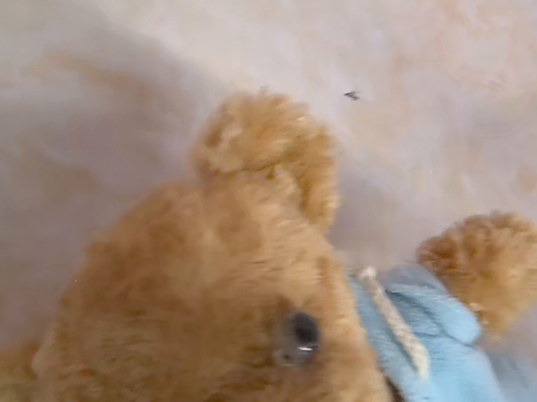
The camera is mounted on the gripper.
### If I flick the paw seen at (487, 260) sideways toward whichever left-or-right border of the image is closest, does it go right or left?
Right.

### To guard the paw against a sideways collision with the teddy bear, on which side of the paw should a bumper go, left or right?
Left.

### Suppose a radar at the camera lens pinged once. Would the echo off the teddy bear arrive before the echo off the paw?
Yes.

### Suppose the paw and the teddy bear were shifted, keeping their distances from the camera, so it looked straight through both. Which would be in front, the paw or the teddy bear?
The teddy bear.

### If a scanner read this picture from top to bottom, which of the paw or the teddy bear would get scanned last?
The teddy bear.

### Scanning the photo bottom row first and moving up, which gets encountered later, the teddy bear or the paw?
The paw.

